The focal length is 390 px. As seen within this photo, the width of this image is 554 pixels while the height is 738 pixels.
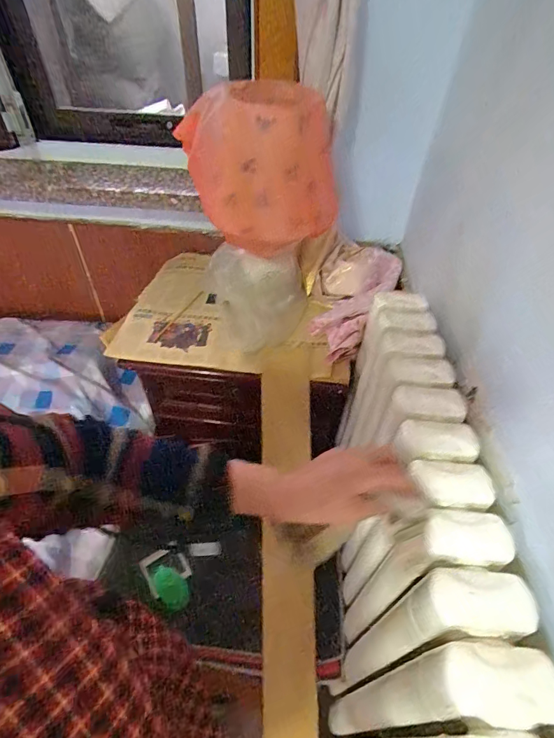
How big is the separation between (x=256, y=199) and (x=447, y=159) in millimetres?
473

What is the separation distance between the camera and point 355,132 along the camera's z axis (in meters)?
0.878

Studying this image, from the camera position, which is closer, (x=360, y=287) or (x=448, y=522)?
(x=448, y=522)

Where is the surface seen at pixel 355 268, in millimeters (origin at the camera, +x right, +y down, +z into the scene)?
(188, -239, 924)

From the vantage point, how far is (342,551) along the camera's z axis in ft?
2.505

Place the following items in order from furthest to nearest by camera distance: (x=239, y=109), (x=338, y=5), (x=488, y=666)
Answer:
1. (x=338, y=5)
2. (x=239, y=109)
3. (x=488, y=666)

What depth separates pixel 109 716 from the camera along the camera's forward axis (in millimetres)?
206

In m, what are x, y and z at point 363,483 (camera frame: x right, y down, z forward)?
(0.084, 0.111, 0.375)

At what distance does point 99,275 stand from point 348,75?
3.019 ft

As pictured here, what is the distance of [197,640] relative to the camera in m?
0.772

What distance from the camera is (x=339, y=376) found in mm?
792

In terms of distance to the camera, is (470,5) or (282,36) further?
(282,36)

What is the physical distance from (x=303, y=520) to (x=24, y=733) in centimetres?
25.4

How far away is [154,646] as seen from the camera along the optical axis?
41.1 centimetres

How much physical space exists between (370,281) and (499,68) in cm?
45.0

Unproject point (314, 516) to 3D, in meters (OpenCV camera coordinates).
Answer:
(0.036, 0.145, 0.379)

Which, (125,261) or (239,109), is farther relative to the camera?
(125,261)

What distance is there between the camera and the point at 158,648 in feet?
1.352

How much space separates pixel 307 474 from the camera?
0.401 m

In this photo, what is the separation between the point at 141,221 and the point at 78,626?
41.17 inches

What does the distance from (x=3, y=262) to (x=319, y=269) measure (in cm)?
98.5

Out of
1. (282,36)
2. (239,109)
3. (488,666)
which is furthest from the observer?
(282,36)

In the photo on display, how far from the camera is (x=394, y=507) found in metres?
0.384
